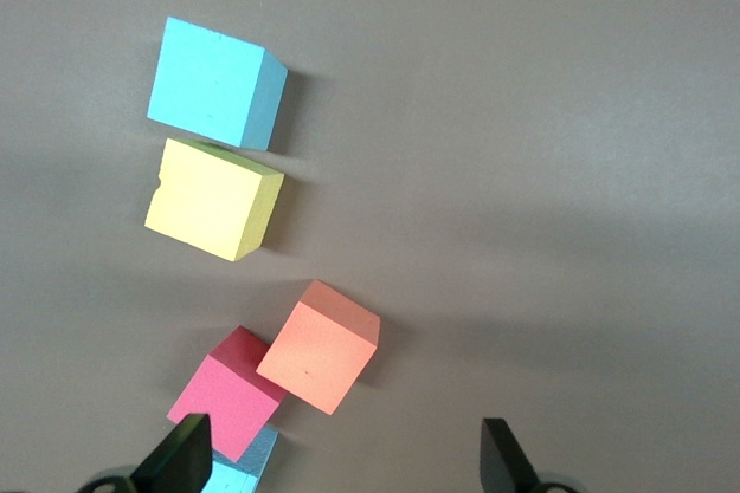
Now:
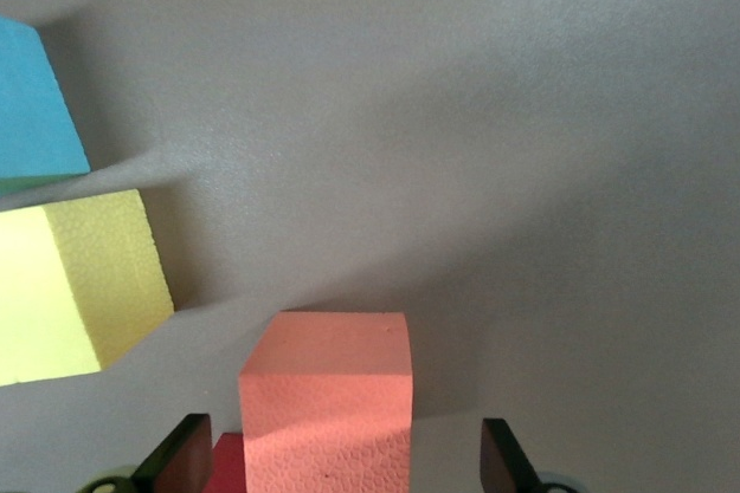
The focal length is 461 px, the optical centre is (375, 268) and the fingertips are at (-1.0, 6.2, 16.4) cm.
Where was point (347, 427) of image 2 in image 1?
[332, 354]
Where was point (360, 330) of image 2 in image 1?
[356, 313]
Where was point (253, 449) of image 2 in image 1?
[281, 339]
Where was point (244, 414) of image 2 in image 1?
[288, 320]
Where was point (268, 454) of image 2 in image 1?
[286, 345]
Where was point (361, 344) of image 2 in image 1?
[356, 319]
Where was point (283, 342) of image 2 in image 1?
[319, 296]
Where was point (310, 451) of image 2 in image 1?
[307, 356]
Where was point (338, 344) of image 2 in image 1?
[345, 313]
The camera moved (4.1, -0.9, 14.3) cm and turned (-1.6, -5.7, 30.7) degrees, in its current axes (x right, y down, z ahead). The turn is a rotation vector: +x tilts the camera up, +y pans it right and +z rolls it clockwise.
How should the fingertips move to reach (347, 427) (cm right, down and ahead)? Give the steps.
Match in image 1: (332, 354)
Lens distortion: small
Without the rotation = (332, 354) rotated by (1.6, 5.7, -30.7) degrees = (422, 339)
Disparity in y = 339 − 427 = -88 px
Pixels from centre = 339 − 268 = 71 px
Depth = (focal length × move down − pixels from centre × move ahead) ÷ disparity = (461 × (-0.9) − 71 × 14.3) ÷ (-88) = (-414.9 − 1015.3) ÷ (-88) = -1430.2 ÷ (-88) = 16.3 cm
Right of the camera = (x − centre x) × depth ÷ focal length = (347 − 375) × 16.3 ÷ 461 = -1.0 cm
Down from the camera = (y − centre y) × depth ÷ focal length = (427 − 268) × 16.3 ÷ 461 = 5.6 cm
Offset = (right, down, depth) − fingertips = (-1.0, 5.6, 16.3) − (-1.0, 6.2, 16.4) = (0.0, -0.6, -0.1) cm
Is that point where the fingertips would close? yes
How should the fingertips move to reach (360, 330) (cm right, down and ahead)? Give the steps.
Match in image 1: (356, 313)
Lens distortion: small
Without the rotation = (356, 313) rotated by (1.6, 5.7, -30.7) degrees = (422, 292)
Disparity in x = 422 − 360 = 62 px
Pixels from centre = 422 − 375 = 47 px
Depth = (focal length × move right − pixels from centre × move ahead) ÷ disparity = (461 × 4.1 − 47 × 14.3) ÷ 62 = (1890.1 − 672.1) ÷ 62 = 1218 ÷ 62 = 19.6 cm
Right of the camera = (x − centre x) × depth ÷ focal length = (360 − 375) × 19.6 ÷ 461 = -0.6 cm
Down from the camera = (y − centre y) × depth ÷ focal length = (330 − 268) × 19.6 ÷ 461 = 2.6 cm
Offset = (right, down, depth) − fingertips = (-0.6, 2.6, 19.6) − (-1.0, 6.2, 16.4) = (0.4, -3.6, 3.2) cm
Is that point where the fingertips would close? no
